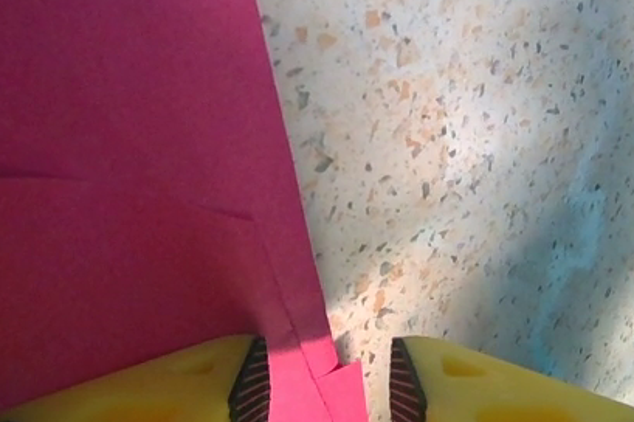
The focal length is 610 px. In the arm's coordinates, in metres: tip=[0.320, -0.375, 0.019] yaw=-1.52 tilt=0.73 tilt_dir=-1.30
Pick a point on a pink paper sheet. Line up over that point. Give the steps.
Pink paper sheet: pixel (42, 10)
Spot straight below the gripper: (301, 342)
Error right in the image: about -0.033 m
Error up in the image: about 0.056 m
Image right, in the arm's axes = (cos(yaw), sin(yaw)) = (cos(-1.52), sin(-1.52)) = (0.051, -0.999)
Image up, in the arm's axes = (-sin(yaw), cos(yaw)) = (0.999, 0.051)
Move = error right * image right + error up * image up = -0.033 * (0.051, -0.999) + 0.056 * (0.999, 0.051) = (0.054, 0.036) m
New position = tip + move = (0.320, -0.375) + (0.054, 0.036) = (0.374, -0.339) m
Distance to move = sqrt(0.054^2 + 0.036^2) = 0.065 m
Lined up before the move (within 0.02 m)? 0.065 >= 0.02, so no
